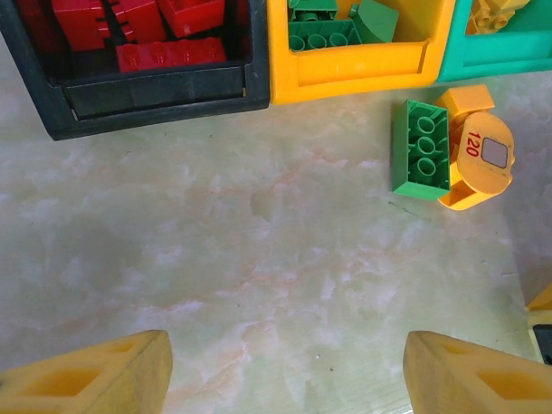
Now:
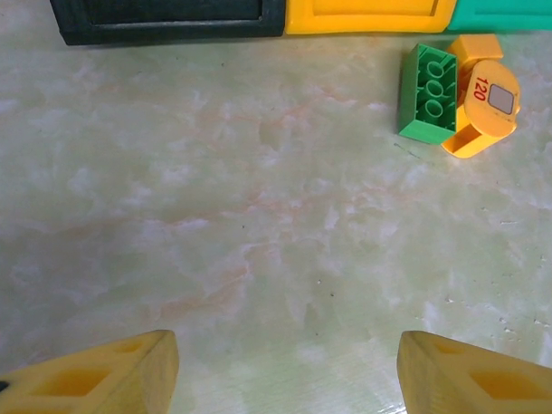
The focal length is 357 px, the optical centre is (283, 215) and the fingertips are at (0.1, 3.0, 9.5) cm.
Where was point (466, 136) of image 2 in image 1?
[462, 189]
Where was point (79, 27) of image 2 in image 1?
[65, 125]
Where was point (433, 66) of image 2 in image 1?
[424, 121]
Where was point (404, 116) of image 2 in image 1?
[397, 173]
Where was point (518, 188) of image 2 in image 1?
[518, 237]
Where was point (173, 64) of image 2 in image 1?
[161, 141]
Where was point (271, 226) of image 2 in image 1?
[266, 302]
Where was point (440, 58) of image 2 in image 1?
[430, 112]
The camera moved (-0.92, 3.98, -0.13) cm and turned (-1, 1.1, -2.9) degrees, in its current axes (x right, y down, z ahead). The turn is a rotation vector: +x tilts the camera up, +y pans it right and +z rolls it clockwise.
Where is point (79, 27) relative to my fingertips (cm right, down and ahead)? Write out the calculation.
Match in image 1: (65, 125)
Lens distortion: small
With the camera's turn undone = (65, 125) rotated by (1, -1.1, 2.9) degrees = (59, 106)
Shift in y = 106 − 27 = 79 px
Pixels from centre = 106 − 215 = -109 px
Depth = (focal length × move down − pixels from centre × move ahead) ÷ shift = (357 × 3.98 − (-109) × (-0.13)) ÷ 79 = (1420.86 − 14.17) ÷ 79 = 1406.69 ÷ 79 = 17.8 cm
Right of the camera ≈ -10.3 cm
Down from the camera ≈ -9.5 cm
Offset = (right, down, depth) − fingertips = (-10.3, -9.5, 17.8) − (0.1, 3.0, 9.5) = (-10.4, -12.5, 8.3) cm
Between the fingers? no
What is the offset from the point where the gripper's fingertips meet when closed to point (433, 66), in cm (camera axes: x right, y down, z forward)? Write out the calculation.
Match in image 1: (424, 121)
Lens distortion: small
With the camera's turn undone = (424, 121) rotated by (1, -1.1, 2.9) degrees = (421, 122)
Shift in y = 122 − 66 = 56 px
Pixels from centre = 122 − 215 = -93 px
Depth = (focal length × move down − pixels from centre × move ahead) ÷ shift = (357 × 3.98 − (-93) × (-0.13)) ÷ 56 = (1420.86 − 12.09) ÷ 56 = 1408.77 ÷ 56 = 25.2 cm
Right of the camera ≈ 10.8 cm
Down from the camera ≈ -10.6 cm
Offset = (right, down, depth) − fingertips = (10.8, -10.6, 25.2) − (0.1, 3.0, 9.5) = (10.7, -13.6, 15.7) cm
Between the fingers? no
